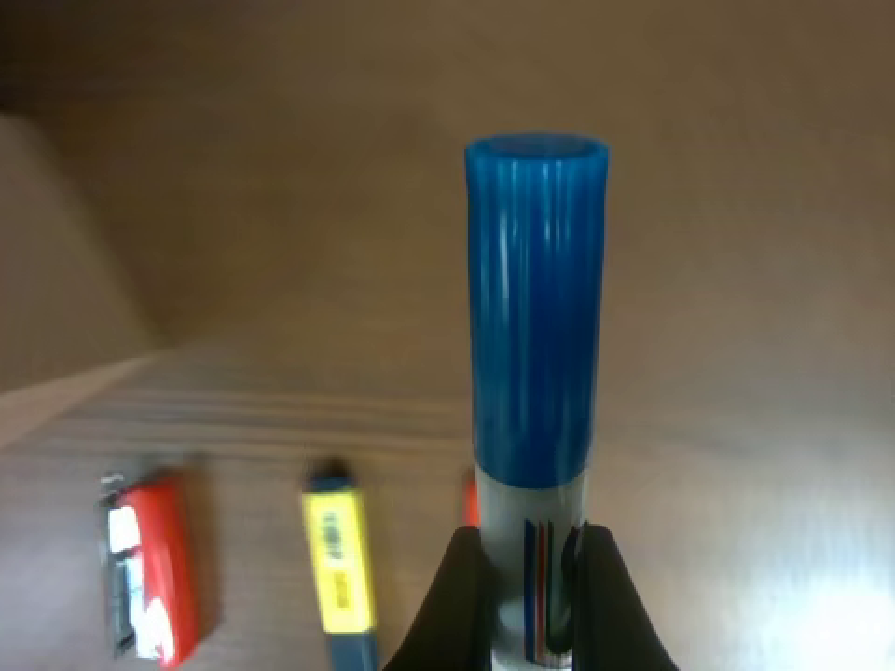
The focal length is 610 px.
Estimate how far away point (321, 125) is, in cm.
28.9
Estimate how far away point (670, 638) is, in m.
0.307
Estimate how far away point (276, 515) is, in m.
0.318
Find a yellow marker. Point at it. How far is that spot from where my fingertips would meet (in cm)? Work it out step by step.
Where the fingertips would meet: pixel (534, 555), depth ≈ 9.5 cm
Yellow marker: pixel (330, 500), depth ≈ 30.0 cm
Forward = object depth − fingertip depth = 30.0 − 9.5 = 20.5 cm
Right of the fingertips ≈ -10.1 cm
Down from the fingertips ≈ 4.8 cm
Straight-line distance = √(forward² + right² + down²) = √(20.5² + (-10.1)² + 4.8²) = 23.4 cm
